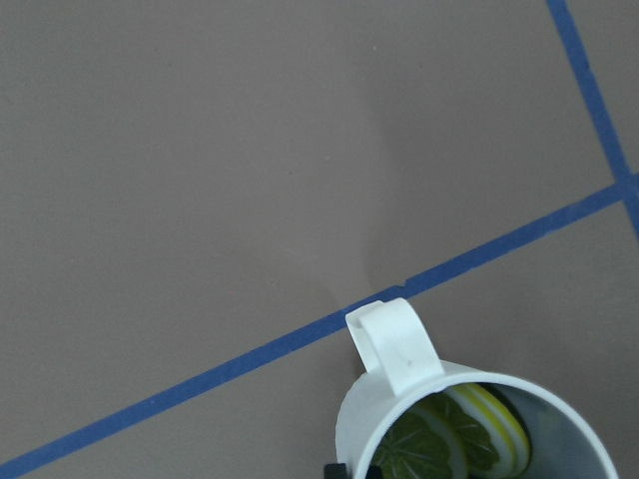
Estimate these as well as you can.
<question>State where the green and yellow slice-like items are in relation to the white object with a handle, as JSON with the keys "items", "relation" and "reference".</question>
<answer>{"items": "green and yellow slice-like items", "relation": "in", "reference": "white mug"}</answer>
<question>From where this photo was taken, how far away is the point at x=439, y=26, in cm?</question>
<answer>24.0</answer>
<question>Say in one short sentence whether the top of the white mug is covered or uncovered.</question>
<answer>The top of the white mug is uncovered.</answer>
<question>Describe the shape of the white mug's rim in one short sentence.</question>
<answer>The rim of the white mug is round.</answer>
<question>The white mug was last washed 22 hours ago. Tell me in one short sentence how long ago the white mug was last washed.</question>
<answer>The white mug was last washed 22 hours ago.</answer>
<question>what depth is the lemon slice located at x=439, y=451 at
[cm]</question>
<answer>18.6</answer>
